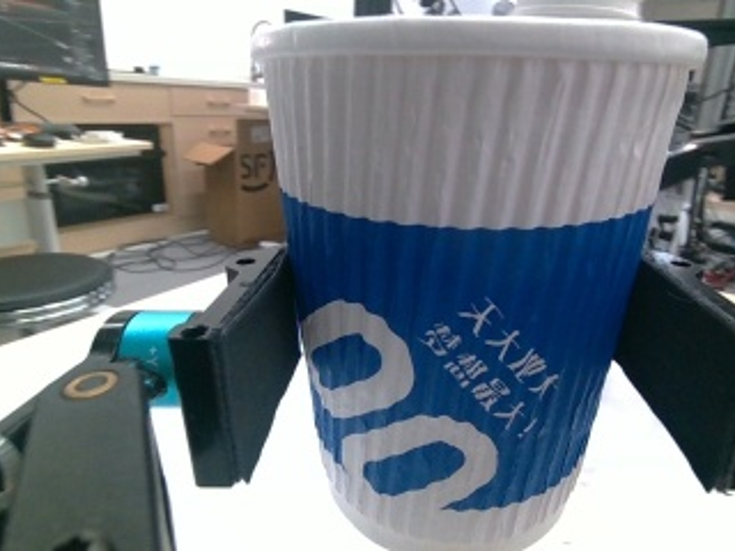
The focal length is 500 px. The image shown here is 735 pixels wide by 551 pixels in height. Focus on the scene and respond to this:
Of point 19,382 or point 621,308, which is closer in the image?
point 621,308

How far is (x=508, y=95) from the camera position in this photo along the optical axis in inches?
2.21

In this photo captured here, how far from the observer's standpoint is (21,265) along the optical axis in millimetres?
1155

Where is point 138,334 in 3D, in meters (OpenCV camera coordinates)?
(-0.036, 0.009, 0.082)

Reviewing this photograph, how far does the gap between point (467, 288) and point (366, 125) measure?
0.99 inches

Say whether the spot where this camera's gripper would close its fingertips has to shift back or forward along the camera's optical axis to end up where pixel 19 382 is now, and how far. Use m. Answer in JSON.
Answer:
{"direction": "forward", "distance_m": 0.227}

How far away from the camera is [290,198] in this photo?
0.081 meters

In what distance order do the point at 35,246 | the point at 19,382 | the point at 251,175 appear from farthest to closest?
the point at 251,175 > the point at 35,246 > the point at 19,382

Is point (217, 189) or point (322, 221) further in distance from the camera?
point (217, 189)

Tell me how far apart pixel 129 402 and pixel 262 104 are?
244.3 centimetres

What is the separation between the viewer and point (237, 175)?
250.8 cm

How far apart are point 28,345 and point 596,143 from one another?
43.3 centimetres

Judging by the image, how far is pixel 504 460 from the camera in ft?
0.263

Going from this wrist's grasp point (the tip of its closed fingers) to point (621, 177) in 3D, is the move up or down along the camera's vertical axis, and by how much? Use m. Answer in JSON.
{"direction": "up", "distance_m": 0.020}

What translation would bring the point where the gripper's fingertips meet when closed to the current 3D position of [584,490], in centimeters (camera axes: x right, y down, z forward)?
(9.4, 10.5, 13.9)

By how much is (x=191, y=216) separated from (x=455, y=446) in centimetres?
295.7

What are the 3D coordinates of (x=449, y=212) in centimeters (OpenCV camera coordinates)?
(1.1, -0.8, 6.3)

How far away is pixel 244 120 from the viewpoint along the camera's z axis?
2.457 metres

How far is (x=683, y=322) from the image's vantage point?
2.95 inches

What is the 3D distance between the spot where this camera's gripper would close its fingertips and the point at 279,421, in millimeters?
221

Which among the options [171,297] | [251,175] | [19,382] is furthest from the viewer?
[251,175]

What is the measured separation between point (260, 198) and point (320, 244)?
2.633 metres

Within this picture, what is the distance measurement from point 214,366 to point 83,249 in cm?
273.1

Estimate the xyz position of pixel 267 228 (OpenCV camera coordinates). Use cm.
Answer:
(-52.3, -25.0, 269.9)

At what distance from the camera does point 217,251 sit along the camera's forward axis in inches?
101.86

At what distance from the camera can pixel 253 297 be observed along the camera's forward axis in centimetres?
8.2

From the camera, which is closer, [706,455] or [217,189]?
[706,455]
